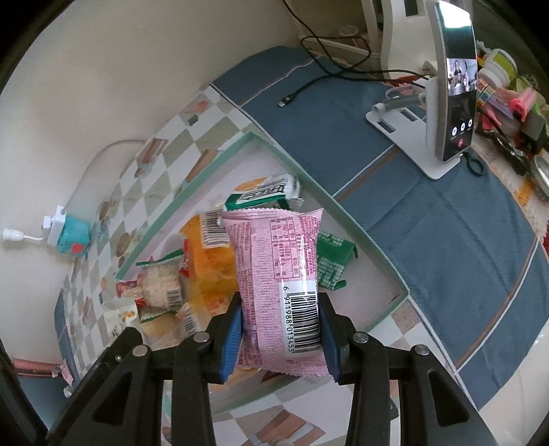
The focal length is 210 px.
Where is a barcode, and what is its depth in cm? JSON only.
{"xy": [302, 318], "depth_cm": 9.7}
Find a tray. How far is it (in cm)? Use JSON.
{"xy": [369, 242], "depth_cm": 15.1}
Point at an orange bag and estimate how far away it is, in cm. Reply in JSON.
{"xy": [209, 261], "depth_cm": 16.4}
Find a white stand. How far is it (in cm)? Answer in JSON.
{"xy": [432, 123], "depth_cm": 12.3}
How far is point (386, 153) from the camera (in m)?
0.19
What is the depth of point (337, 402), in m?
0.14
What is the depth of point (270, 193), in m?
0.17
